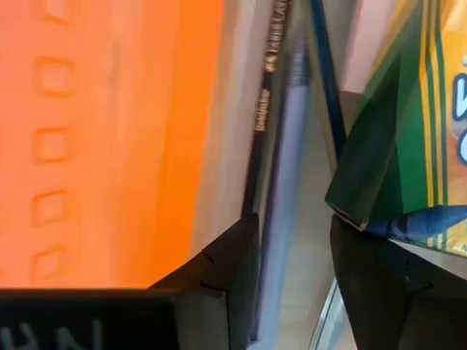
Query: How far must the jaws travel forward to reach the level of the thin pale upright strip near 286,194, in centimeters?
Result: 1.6 centimeters forward.
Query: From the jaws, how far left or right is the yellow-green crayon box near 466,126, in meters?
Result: For the yellow-green crayon box near 466,126: 0.039 meters right.
